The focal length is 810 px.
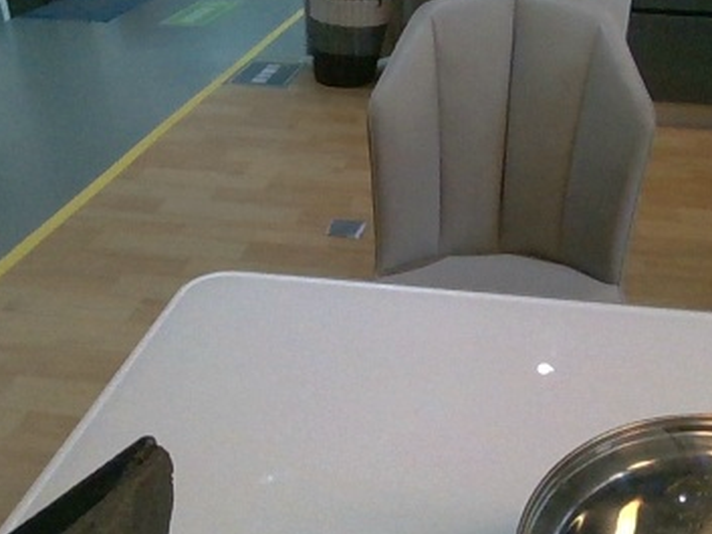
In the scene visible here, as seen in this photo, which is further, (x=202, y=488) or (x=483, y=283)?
(x=483, y=283)

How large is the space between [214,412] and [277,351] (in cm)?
9.6

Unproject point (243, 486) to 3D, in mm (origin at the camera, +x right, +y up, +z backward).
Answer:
(-83, -164, -601)

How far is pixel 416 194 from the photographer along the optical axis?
1.447 metres

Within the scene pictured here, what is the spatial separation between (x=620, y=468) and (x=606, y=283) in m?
1.062

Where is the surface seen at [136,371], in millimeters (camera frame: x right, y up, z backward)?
(-194, -94, -732)

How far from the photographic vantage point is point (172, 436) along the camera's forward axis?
657 mm

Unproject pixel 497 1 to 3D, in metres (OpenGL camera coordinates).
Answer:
(0.246, 0.461, -1.399)

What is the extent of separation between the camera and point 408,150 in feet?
4.608

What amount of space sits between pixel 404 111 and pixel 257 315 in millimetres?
674

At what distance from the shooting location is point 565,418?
659 mm

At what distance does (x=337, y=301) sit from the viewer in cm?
82.9

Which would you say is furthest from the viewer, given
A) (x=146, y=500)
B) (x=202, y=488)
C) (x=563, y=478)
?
(x=202, y=488)

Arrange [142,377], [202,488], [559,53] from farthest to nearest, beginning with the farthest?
[559,53] > [142,377] > [202,488]

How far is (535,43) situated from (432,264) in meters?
0.433

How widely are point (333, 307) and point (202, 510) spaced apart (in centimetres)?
28.7

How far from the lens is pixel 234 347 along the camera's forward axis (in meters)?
0.763

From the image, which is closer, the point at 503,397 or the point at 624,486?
the point at 624,486

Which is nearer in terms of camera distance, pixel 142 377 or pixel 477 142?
pixel 142 377

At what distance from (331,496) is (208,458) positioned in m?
0.107

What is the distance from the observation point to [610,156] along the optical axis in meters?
1.341

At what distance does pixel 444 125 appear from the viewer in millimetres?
1434

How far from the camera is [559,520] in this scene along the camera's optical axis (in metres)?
0.380
